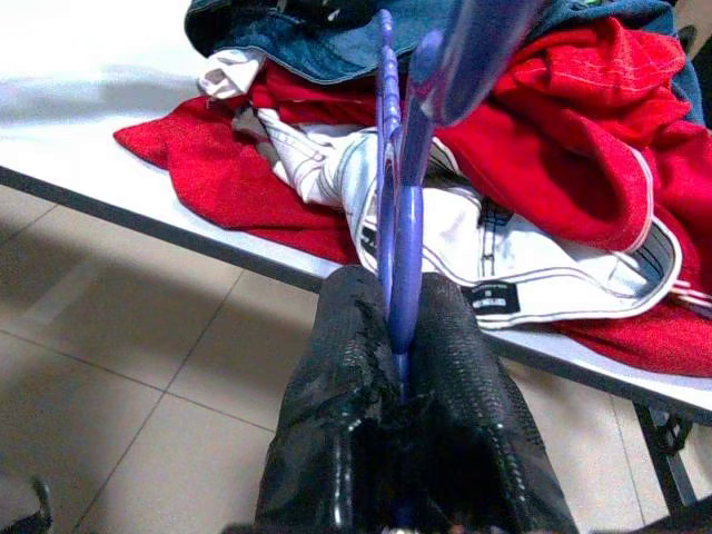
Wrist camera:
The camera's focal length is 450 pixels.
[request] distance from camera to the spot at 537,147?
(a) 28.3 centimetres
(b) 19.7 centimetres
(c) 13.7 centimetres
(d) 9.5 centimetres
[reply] a
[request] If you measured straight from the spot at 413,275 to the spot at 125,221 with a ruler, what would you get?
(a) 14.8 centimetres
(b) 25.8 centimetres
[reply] b
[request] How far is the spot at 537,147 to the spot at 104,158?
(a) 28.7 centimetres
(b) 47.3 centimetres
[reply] a
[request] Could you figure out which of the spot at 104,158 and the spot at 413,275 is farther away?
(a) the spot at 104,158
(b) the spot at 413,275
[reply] a
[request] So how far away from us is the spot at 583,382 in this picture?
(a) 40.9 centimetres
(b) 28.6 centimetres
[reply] b
